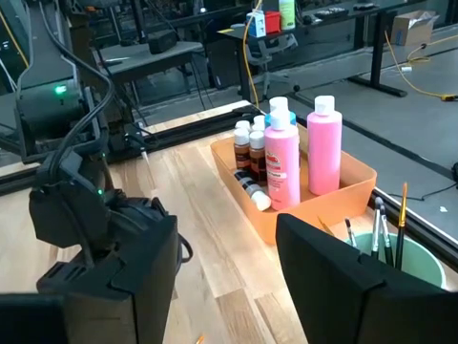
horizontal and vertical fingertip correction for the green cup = right by 18.2 centimetres, down by 11.7 centimetres
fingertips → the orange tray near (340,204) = 37.7 centimetres
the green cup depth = 26.9 centimetres
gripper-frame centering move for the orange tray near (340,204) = right by 18.3 centimetres, down by 14.1 centimetres
